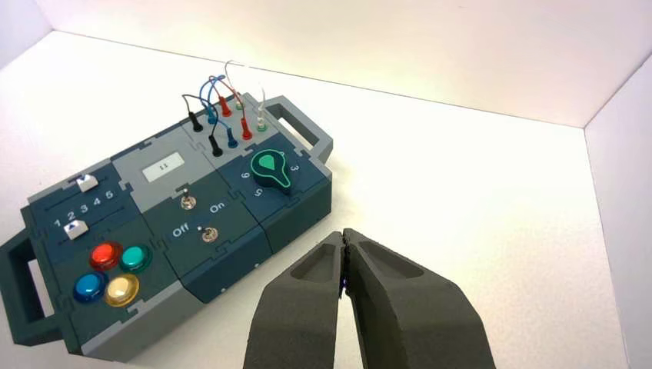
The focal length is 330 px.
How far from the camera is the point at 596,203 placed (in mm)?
459

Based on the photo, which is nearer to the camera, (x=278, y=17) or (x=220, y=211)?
(x=220, y=211)

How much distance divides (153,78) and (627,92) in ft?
2.559

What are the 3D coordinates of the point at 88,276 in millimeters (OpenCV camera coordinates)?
(-237, 92, 331)

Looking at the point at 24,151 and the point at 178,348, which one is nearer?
the point at 178,348

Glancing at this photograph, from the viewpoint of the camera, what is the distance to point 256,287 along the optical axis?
0.410 m

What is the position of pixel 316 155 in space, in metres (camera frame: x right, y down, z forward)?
(-0.006, -0.039, 0.421)

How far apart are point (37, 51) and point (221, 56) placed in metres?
0.420

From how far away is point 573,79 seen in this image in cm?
47.1

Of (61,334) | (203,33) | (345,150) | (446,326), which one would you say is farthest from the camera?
(203,33)

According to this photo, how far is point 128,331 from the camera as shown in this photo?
0.320 m

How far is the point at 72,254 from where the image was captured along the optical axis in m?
0.352

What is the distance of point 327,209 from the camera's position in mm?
444

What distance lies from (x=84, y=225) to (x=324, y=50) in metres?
0.435

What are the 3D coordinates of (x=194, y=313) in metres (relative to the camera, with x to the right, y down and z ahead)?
(-0.149, 0.149, 0.382)

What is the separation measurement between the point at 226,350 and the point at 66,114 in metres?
0.525

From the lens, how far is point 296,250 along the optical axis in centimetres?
43.7

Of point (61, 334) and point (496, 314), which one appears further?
point (496, 314)

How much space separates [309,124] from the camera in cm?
45.1

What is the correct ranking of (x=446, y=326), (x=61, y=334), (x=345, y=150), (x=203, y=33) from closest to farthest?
(x=446, y=326) → (x=61, y=334) → (x=345, y=150) → (x=203, y=33)

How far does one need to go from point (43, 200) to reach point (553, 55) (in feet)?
2.270

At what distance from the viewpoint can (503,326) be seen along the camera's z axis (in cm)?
37.5

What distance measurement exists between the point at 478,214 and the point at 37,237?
0.546 metres
